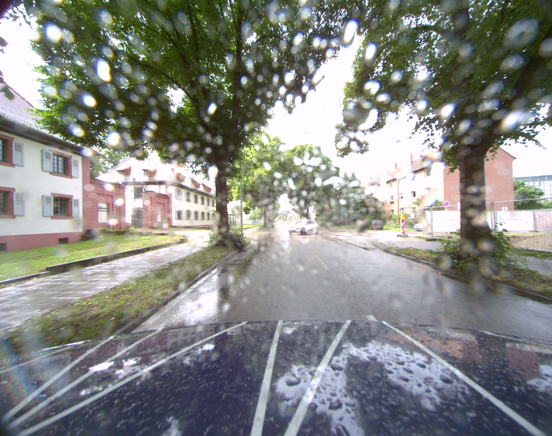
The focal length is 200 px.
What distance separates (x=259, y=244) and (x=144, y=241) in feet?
25.5

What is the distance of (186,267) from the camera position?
22.5 feet

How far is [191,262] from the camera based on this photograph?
7357 mm

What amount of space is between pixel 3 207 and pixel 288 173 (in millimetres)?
31569

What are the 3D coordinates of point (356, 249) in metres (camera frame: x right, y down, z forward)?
(4.26, 1.67, 10.50)

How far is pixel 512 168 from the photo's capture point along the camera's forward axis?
26.4m

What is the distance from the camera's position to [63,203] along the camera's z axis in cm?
1512

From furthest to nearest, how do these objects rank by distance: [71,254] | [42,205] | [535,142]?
[42,205] → [71,254] → [535,142]

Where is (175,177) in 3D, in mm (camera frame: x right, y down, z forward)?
(-15382, -6286, 31681)

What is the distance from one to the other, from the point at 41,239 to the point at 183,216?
1842 centimetres

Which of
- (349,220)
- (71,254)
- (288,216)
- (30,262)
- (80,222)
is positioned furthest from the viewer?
(288,216)

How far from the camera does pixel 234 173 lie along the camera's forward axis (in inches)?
389

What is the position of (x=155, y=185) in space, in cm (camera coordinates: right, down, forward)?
(-1639, -446, 2816)

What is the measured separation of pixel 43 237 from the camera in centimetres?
1336

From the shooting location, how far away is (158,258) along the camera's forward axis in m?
8.51

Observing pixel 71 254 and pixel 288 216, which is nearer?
pixel 71 254

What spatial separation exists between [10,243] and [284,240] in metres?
15.9

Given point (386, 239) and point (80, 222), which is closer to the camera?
point (386, 239)

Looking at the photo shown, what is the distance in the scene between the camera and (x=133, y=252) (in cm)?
887

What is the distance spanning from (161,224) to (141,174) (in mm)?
8084

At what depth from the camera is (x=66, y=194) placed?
1480 cm

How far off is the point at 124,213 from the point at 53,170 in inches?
255

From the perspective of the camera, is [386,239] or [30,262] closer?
[30,262]
